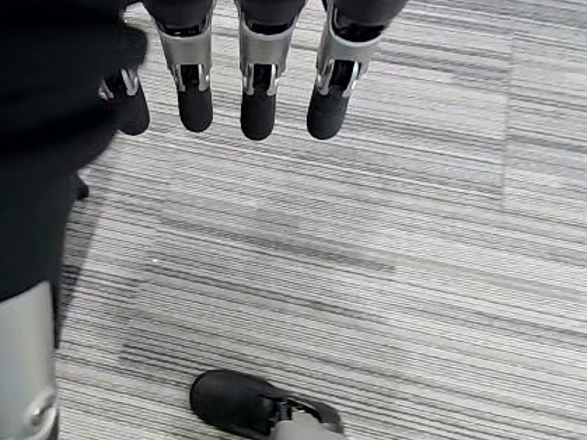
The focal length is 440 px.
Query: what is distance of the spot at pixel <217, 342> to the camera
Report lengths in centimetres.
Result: 54.7 cm.
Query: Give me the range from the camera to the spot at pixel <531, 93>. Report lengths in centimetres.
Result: 70.4 cm.
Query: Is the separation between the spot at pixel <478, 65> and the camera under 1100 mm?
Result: Yes.
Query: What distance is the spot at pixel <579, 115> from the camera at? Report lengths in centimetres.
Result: 69.8 cm.
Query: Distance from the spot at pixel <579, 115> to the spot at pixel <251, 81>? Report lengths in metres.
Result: 0.677 m.
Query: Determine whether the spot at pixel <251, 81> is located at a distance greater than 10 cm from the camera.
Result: Yes.
